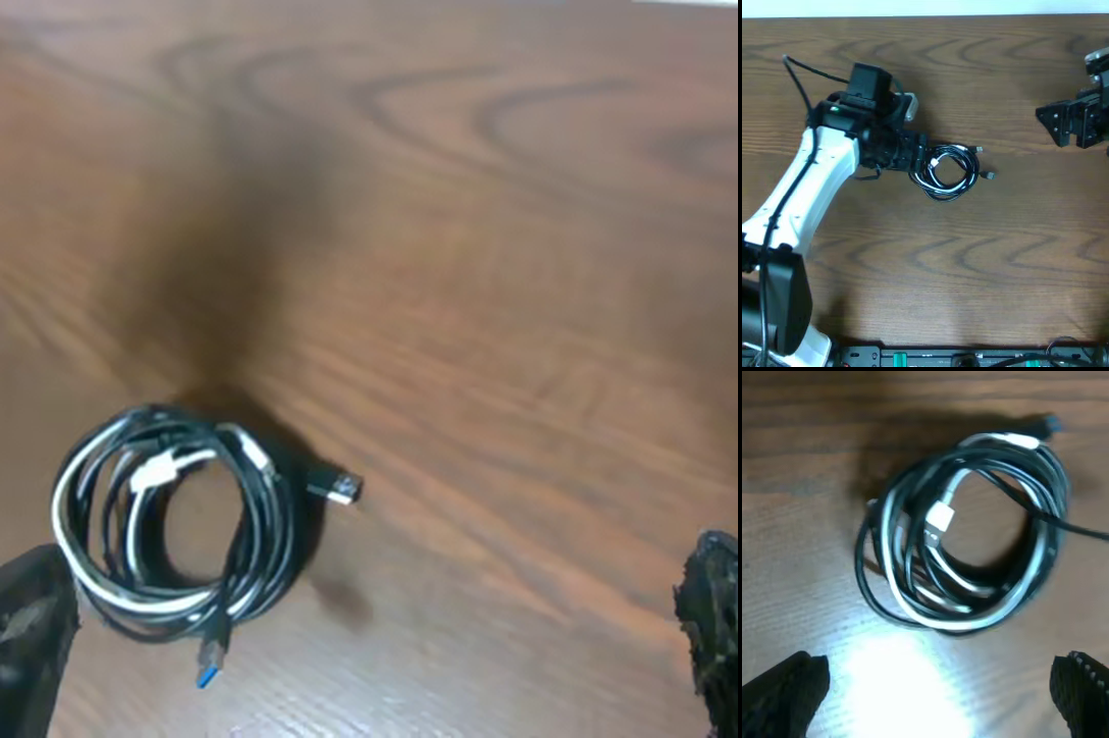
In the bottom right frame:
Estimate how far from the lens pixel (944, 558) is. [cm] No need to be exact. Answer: 19
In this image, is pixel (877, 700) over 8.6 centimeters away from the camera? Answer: yes
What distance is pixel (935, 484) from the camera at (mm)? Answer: 171
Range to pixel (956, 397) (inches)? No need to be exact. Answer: 8
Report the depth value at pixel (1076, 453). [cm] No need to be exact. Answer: 23
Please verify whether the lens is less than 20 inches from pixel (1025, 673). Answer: yes
